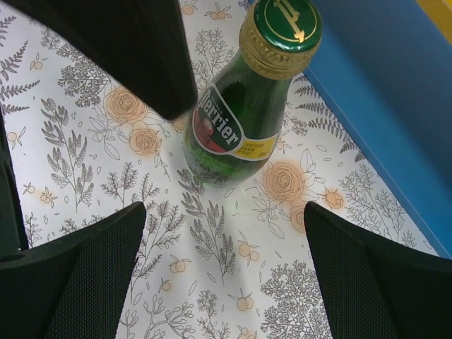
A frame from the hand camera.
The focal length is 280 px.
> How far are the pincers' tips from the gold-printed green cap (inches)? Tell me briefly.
roughly 3 in
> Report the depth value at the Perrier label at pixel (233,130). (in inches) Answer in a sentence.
It's about 6 in away.
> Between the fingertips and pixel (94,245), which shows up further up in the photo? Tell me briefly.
In the photo, the fingertips appear further up.
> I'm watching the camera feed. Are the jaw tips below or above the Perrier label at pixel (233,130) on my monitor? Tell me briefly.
The jaw tips appear below the Perrier label at pixel (233,130) in the photo.
